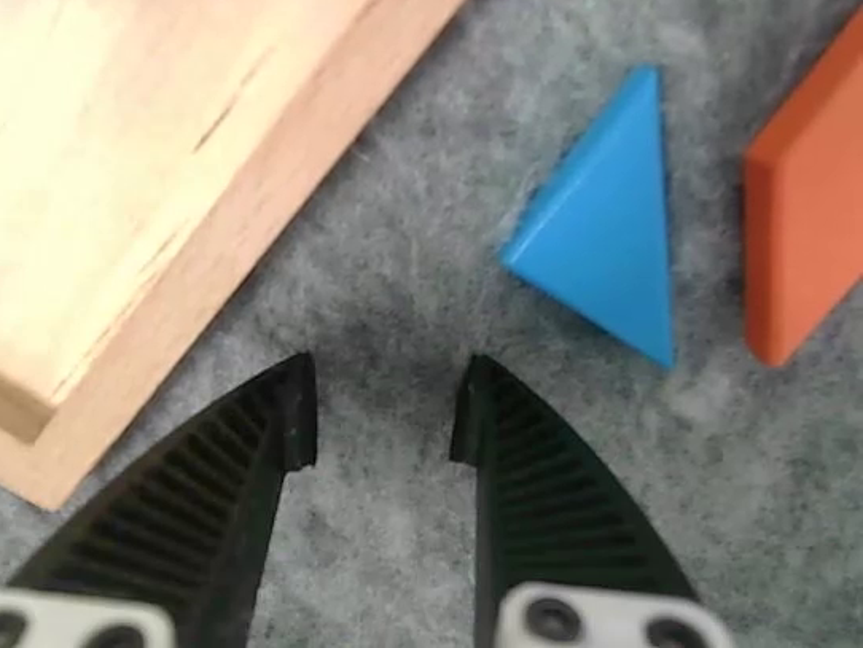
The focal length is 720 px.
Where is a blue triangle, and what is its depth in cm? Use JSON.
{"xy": [588, 242], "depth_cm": 10.6}
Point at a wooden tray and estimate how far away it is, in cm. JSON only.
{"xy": [93, 118], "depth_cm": 10.4}
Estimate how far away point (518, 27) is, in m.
0.104
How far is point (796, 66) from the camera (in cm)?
10.7
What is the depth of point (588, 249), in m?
0.107
